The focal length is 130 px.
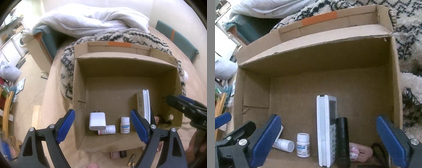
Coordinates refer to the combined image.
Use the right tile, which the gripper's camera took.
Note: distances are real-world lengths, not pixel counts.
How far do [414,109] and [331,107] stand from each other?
142 millimetres

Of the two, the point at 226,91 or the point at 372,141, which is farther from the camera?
the point at 226,91

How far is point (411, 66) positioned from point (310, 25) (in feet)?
0.872

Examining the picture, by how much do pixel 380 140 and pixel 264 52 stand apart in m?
0.282

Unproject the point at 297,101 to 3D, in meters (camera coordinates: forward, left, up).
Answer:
(0.269, 0.045, -0.038)

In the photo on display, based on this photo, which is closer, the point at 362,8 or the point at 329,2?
the point at 362,8

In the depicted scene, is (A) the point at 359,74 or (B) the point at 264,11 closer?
(A) the point at 359,74

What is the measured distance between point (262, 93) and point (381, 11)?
0.314 metres

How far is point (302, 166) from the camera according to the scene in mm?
181

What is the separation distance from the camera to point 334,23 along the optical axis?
29.1cm

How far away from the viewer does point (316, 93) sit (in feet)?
0.831

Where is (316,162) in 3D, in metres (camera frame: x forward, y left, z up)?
(0.196, 0.007, -0.142)

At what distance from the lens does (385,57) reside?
0.164 meters

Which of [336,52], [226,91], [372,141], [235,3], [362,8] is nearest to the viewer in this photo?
[336,52]

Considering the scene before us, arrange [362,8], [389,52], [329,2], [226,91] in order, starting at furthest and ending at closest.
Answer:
[226,91] > [329,2] > [362,8] > [389,52]

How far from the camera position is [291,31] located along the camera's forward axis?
0.341 meters

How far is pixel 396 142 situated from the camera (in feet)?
0.220

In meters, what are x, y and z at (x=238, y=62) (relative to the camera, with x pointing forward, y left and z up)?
(0.234, 0.176, 0.047)

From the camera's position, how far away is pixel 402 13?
0.212m

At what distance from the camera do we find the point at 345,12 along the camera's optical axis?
267 mm

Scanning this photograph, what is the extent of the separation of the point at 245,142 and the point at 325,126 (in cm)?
13.4

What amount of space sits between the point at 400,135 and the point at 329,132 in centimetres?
12.5

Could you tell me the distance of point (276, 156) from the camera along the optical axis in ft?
0.693
